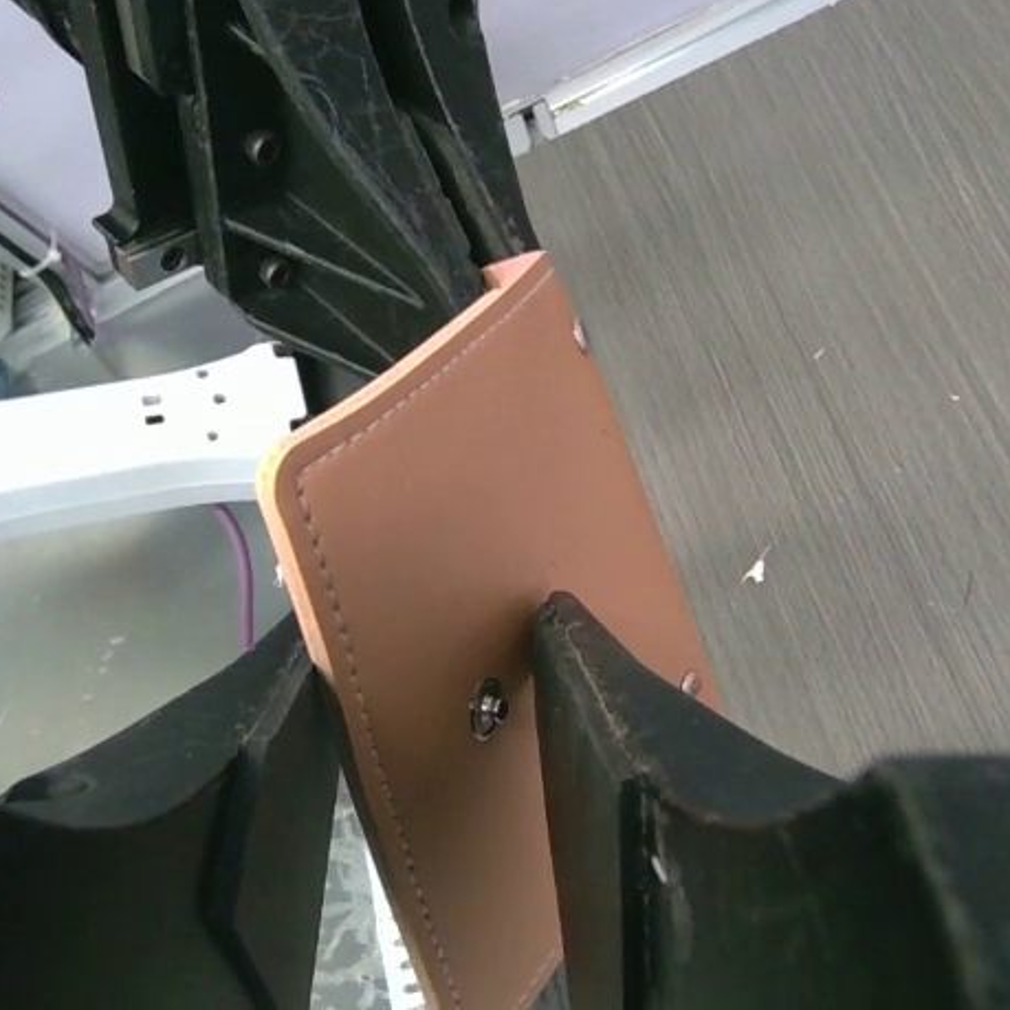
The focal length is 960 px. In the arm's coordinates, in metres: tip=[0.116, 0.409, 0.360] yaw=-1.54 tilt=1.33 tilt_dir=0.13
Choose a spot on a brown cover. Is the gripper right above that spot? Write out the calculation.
Brown cover: at (449, 493)
Spot straight below the gripper: (435, 609)
Gap right in the image ≈ 0.012 m
Gap up in the image ≈ 0.008 m
Image right, in the arm's axes = (cos(yaw), sin(yaw)) = (cos(-1.54), sin(-1.54)) = (0.031, -1.000)
Image up, in the arm's axes = (-sin(yaw), cos(yaw)) = (1.000, 0.031)
Move = gap right × image right + gap up × image up = 0.012 × (0.031, -1.000) + 0.008 × (1.000, 0.031) = (0.008, -0.012) m
Target = tip + move = (0.116, 0.409) + (0.008, -0.012) = (0.124, 0.397) m
Length of the move = √(0.008² + (-0.012)²) = 0.014 m
Lined up (within 0.02 m)? 0.014 < 0.02, so yes
